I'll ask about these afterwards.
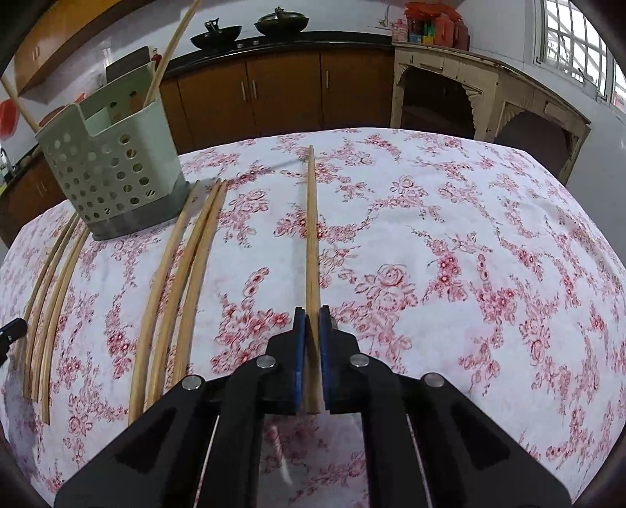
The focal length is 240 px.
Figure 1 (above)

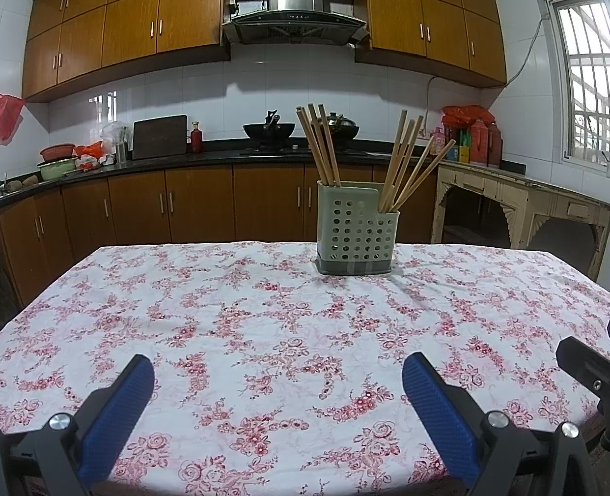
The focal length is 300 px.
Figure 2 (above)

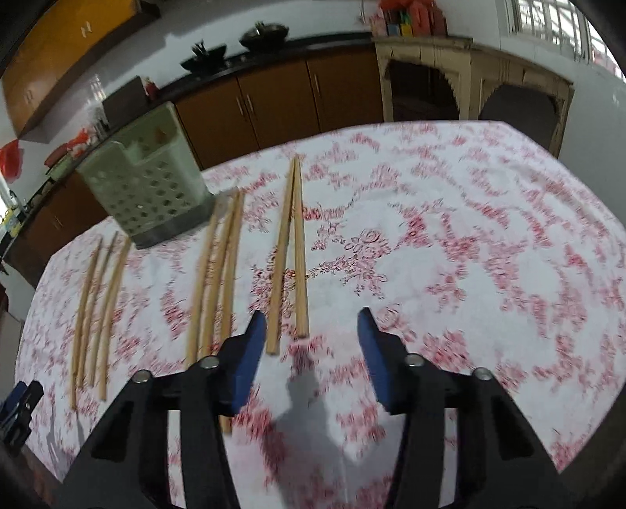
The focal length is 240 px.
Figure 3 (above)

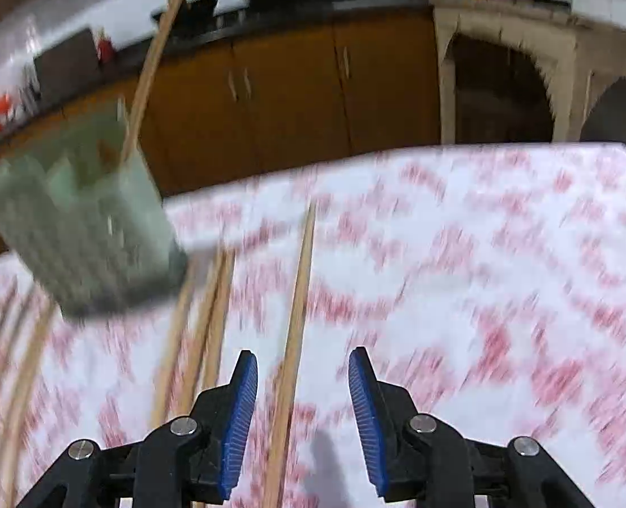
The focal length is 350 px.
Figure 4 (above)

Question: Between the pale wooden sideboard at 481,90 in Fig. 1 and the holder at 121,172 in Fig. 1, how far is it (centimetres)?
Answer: about 86.2 centimetres

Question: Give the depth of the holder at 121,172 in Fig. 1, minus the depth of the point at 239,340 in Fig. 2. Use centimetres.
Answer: -17.4 centimetres

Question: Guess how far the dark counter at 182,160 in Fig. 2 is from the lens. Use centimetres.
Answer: about 152.5 centimetres

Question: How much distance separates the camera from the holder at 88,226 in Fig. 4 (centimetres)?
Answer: about 20.3 centimetres

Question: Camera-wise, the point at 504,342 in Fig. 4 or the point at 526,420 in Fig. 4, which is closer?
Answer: the point at 526,420 in Fig. 4

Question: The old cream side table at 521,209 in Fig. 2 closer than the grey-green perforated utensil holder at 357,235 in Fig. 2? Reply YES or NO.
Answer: NO

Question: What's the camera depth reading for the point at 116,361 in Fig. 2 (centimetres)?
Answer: about 26.0 centimetres

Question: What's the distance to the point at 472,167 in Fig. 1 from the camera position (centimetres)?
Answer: about 25.2 centimetres

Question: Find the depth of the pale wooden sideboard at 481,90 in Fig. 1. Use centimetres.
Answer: about 46.8 centimetres

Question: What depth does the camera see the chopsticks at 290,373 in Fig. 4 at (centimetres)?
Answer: about 19.3 centimetres

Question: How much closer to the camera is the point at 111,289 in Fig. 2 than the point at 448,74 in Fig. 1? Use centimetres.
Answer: 18.1 centimetres

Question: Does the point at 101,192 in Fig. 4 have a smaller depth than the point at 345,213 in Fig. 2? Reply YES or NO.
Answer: YES

